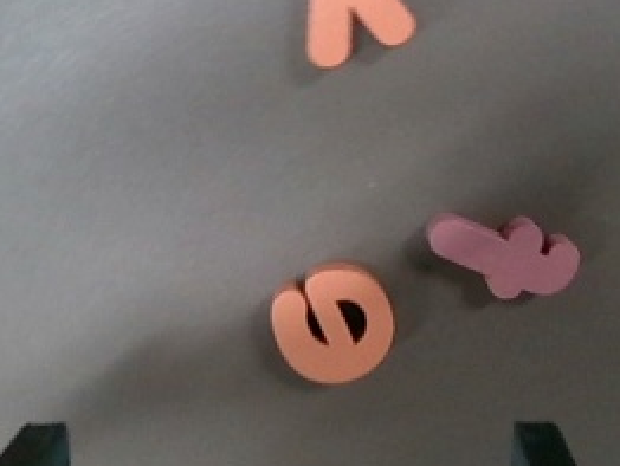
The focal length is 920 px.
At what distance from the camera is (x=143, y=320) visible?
0.207m

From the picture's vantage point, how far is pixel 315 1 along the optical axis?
0.185 m

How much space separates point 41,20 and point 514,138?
105mm

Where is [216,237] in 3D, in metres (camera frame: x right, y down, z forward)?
(-0.020, 0.000, 0.203)

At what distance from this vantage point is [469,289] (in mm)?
209

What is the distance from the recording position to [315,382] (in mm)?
212

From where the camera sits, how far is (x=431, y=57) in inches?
7.71

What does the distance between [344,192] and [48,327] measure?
0.232 feet

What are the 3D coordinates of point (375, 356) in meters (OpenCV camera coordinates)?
(0.014, 0.026, 0.204)

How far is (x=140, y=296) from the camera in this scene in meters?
0.205

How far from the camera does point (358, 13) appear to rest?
186 millimetres

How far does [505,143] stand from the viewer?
0.201 metres

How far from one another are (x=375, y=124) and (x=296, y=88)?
0.061ft

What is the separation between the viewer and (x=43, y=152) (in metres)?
0.197

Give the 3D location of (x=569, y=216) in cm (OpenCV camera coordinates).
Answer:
(5.8, -0.4, 20.6)

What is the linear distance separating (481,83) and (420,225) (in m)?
0.034

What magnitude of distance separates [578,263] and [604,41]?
1.94 inches

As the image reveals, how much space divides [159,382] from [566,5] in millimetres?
122
